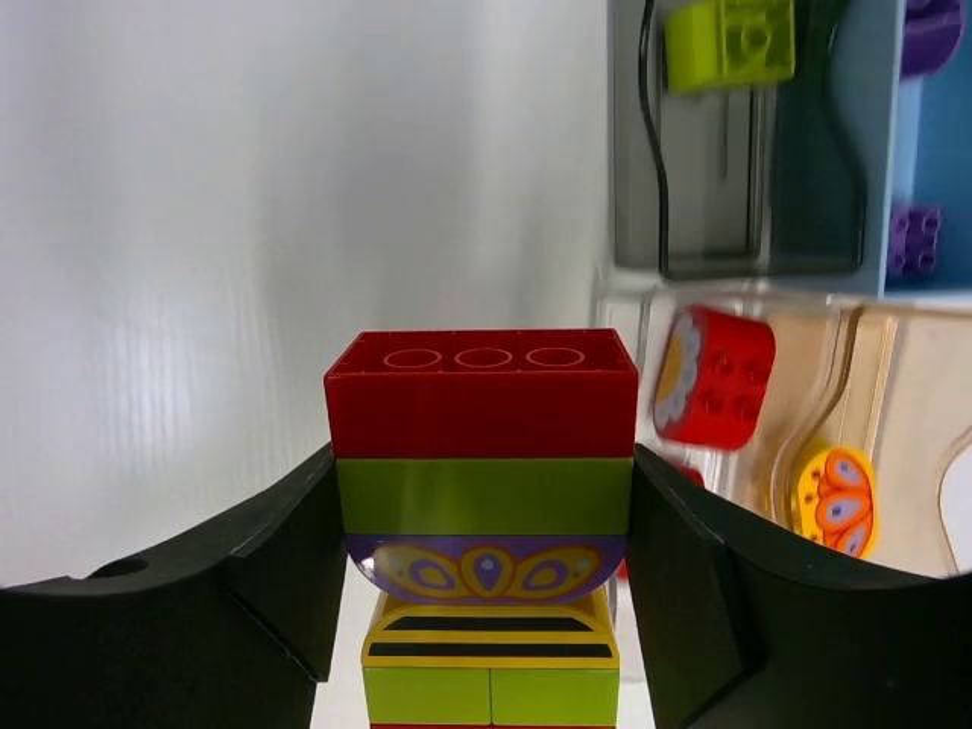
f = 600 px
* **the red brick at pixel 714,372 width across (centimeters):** 4.9
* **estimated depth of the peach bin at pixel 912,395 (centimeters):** 30.8
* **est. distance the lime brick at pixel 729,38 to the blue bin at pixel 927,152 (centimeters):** 11.5
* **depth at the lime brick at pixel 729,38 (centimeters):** 24.3
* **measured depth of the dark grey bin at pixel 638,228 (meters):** 0.275
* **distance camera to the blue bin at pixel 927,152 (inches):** 10.8
